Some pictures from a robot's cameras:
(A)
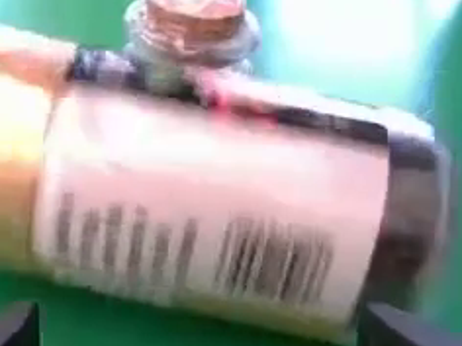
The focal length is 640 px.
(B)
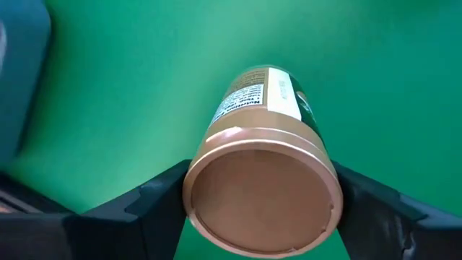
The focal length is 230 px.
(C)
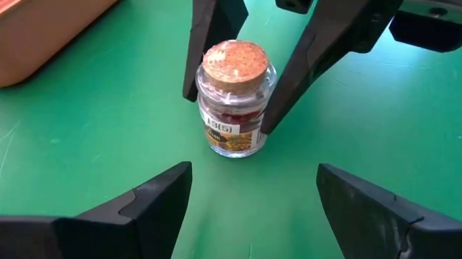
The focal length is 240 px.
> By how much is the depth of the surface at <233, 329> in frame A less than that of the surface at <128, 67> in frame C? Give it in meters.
0.033 m
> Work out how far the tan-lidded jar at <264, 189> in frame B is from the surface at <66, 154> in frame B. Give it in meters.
0.263 m
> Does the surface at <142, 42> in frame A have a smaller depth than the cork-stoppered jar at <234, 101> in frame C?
no
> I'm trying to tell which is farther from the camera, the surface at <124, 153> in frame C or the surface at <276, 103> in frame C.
the surface at <124, 153> in frame C
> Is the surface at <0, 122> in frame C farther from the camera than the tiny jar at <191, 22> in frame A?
yes
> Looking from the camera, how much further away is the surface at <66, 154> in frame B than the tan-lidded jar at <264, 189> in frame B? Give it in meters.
0.173 m
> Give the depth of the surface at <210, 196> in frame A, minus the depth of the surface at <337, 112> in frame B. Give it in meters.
-0.092 m
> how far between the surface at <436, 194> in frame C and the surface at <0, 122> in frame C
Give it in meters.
0.286 m
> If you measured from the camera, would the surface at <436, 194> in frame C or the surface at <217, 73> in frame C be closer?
the surface at <217, 73> in frame C
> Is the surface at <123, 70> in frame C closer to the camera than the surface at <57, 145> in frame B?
yes
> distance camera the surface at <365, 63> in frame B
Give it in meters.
0.206 m
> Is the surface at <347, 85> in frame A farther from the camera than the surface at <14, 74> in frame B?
yes
